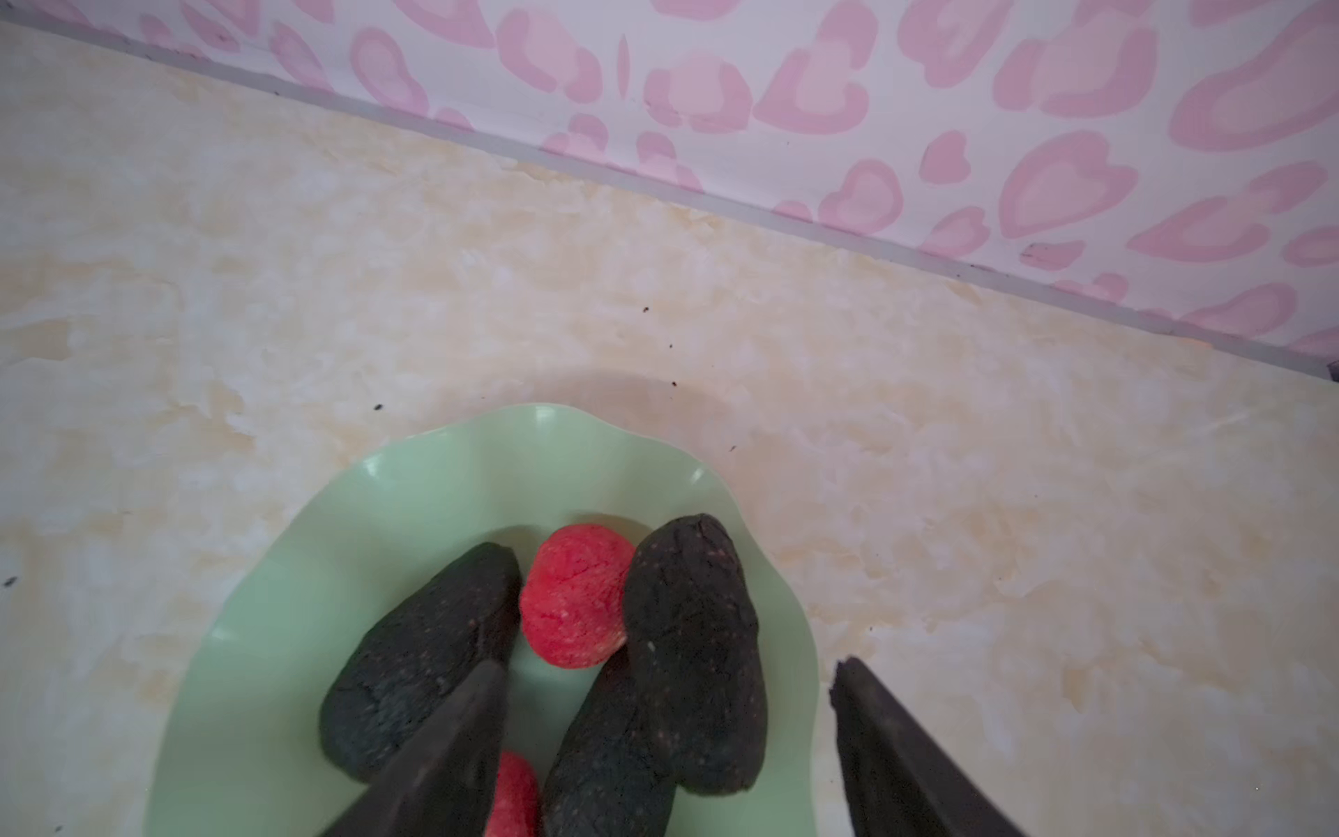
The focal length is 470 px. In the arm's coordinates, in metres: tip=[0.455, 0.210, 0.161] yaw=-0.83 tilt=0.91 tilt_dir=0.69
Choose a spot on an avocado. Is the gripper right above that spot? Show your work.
Avocado: pixel (696, 637)
Where the gripper would land: (646, 675)
Offset right in the picture ≈ 0.016 m
Offset up in the picture ≈ 0.010 m
Picture right, in the arm's axes = (cos(yaw), sin(yaw)) = (cos(-0.83), sin(-0.83)) = (0.675, -0.738)
Picture up, in the arm's axes = (-sin(yaw), cos(yaw)) = (0.738, 0.675)
Move = offset right × picture right + offset up × picture up = 0.016 × (0.675, -0.738) + 0.010 × (0.738, 0.675) = (0.018, -0.005) m
Goal = tip + move = (0.455, 0.210) + (0.018, -0.005) = (0.473, 0.205) m
Distance to move = √(0.018² + (-0.005)²) = 0.019 m
Lined up (within 0.02 m)? 0.019 < 0.02, so yes
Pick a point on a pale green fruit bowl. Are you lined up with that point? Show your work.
Pale green fruit bowl: pixel (434, 464)
Where the gripper would land: (646, 675)
Offset right in the picture ≈ -0.092 m
Offset up in the picture ≈ 0.076 m
Picture right, in the arm's axes = (cos(yaw), sin(yaw)) = (cos(-0.83), sin(-0.83)) = (0.675, -0.738)
Picture up, in the arm's axes = (-sin(yaw), cos(yaw)) = (0.738, 0.675)
Move = offset right × picture right + offset up × picture up = -0.092 × (0.675, -0.738) + 0.076 × (0.738, 0.675) = (-0.006, 0.119) m
Goal = tip + move = (0.455, 0.210) + (-0.006, 0.119) = (0.449, 0.329) m
Distance to move = √((-0.006)² + 0.119²) = 0.119 m
Lined up (within 0.02 m)? 0.119 ≥ 0.02, so no
